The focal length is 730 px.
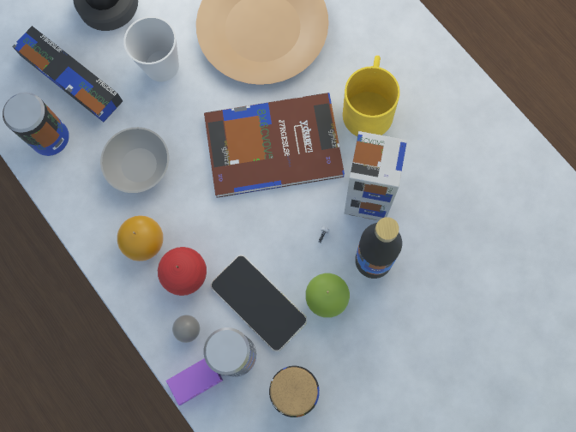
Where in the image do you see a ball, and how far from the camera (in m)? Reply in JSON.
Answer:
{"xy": [186, 328], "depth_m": 1.110}

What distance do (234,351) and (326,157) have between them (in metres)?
0.364

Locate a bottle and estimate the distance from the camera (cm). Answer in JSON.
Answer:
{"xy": [379, 248], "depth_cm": 99.3}

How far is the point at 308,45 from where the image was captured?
124.8cm

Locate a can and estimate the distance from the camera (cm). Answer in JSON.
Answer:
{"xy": [35, 123], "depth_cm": 111.5}

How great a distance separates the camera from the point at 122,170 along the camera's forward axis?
47.85 inches

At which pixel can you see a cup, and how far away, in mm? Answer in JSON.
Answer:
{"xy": [153, 47], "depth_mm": 1251}

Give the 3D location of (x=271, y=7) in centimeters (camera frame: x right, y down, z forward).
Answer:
(-2.9, -36.7, 127.7)

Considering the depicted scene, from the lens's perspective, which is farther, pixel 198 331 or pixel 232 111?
pixel 232 111

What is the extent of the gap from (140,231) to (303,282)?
0.880ft

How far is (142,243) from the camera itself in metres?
1.124

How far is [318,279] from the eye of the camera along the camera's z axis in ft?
3.641

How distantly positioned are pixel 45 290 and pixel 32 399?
0.262m

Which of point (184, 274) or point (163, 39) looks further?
point (163, 39)

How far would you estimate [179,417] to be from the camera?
170.4 cm

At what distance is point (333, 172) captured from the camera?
3.899 ft

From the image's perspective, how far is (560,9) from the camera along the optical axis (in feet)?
6.287

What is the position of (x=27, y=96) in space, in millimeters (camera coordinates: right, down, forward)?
(-403, -185, 1125)

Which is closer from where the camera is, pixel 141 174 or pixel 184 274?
pixel 184 274

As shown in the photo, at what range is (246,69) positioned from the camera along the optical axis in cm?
124.2

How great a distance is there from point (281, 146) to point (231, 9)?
0.275 meters
